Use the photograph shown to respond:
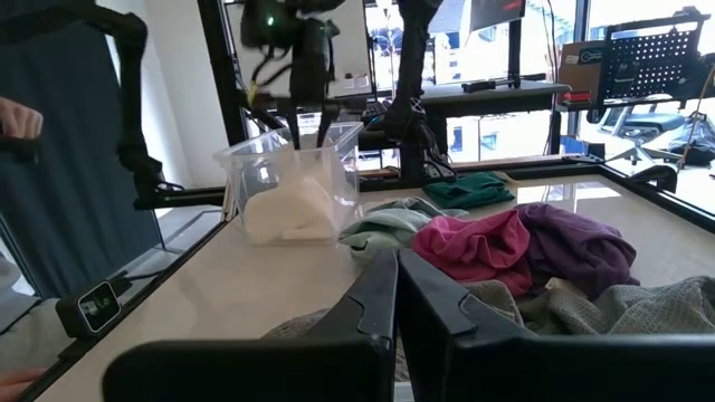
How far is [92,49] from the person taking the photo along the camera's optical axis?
213.6 cm

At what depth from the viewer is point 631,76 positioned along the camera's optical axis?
2009 millimetres

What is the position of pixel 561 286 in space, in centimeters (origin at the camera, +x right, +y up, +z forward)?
(18.9, -8.2, 34.5)

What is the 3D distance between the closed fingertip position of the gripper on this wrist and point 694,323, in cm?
24.2

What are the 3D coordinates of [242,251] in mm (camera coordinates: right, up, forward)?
(-184, -78, 550)

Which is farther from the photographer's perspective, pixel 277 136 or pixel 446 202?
pixel 277 136

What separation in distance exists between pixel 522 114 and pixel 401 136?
536 millimetres

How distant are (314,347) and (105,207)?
267.8 centimetres

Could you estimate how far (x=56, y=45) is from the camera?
1928 millimetres

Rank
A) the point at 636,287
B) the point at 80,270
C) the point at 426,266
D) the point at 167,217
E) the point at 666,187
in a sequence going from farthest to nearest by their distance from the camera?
1. the point at 167,217
2. the point at 80,270
3. the point at 666,187
4. the point at 636,287
5. the point at 426,266

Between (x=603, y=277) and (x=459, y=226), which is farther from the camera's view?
(x=459, y=226)

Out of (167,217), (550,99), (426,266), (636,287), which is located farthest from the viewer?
(167,217)

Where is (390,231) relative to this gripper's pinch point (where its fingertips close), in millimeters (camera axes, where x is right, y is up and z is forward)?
(21, -19, 325)

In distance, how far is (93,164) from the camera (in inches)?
83.71

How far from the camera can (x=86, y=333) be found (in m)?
0.395

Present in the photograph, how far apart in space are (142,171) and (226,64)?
30.9cm

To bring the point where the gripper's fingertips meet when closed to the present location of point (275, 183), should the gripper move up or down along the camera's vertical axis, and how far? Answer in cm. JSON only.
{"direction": "up", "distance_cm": 4.4}

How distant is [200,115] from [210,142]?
0.854 ft

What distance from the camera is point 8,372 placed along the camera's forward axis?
366 millimetres

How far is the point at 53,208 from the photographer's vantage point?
1883 mm

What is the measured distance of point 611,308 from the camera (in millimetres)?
265

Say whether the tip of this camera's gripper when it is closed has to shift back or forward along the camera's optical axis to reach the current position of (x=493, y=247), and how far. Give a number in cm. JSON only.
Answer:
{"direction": "forward", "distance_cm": 26.0}

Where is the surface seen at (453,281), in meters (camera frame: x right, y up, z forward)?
(0.020, -0.018, 0.080)

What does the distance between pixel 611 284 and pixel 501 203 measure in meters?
0.291

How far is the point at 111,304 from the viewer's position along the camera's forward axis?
1.415 feet

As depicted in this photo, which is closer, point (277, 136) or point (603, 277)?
point (603, 277)

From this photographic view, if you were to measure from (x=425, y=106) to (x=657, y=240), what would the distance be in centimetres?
71.9
